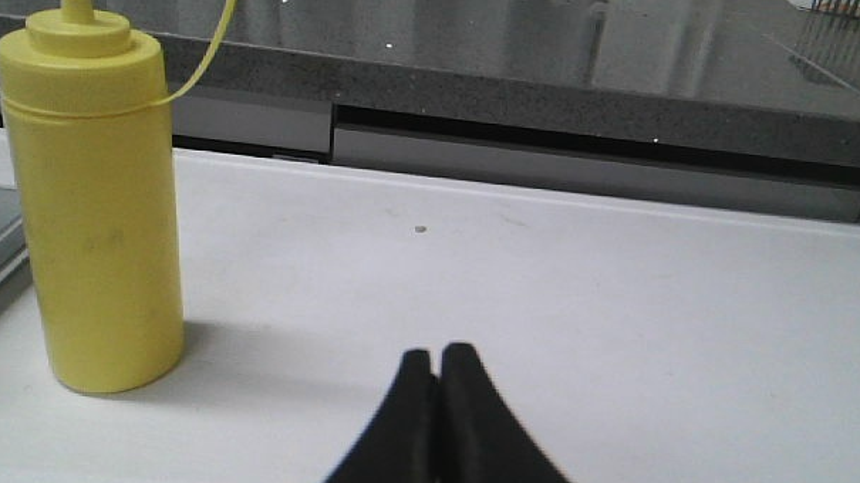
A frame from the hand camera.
Need to align with the bottle: what's my horizontal and vertical correction?
1. 13.9 cm left and 2.0 cm down
2. 13.9 cm right and 2.0 cm up
3. 13.9 cm left and 2.0 cm up
4. 13.9 cm right and 2.0 cm down
Answer:
3. 13.9 cm left and 2.0 cm up
Tell me the along-axis distance from the gripper's tips to the bottle.
1. 16.9 cm
2. 65.5 cm
3. 33.3 cm
Answer:
1. 16.9 cm
